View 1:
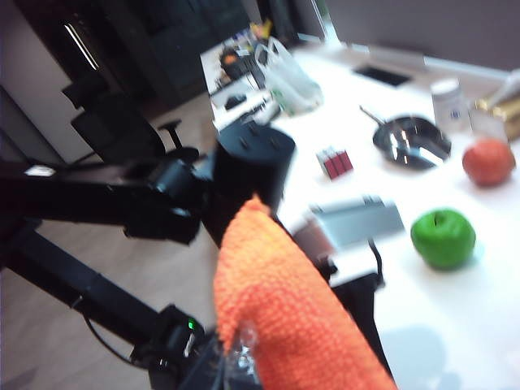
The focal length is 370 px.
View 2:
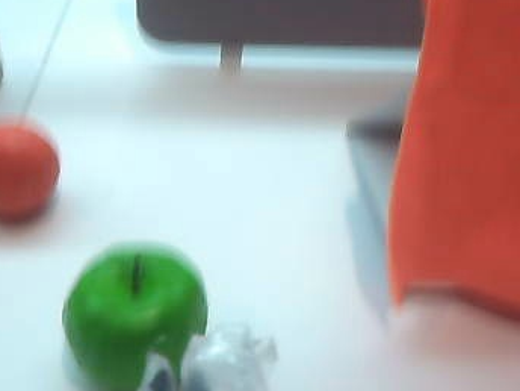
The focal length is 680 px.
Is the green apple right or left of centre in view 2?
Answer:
left
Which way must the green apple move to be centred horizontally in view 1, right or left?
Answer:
left
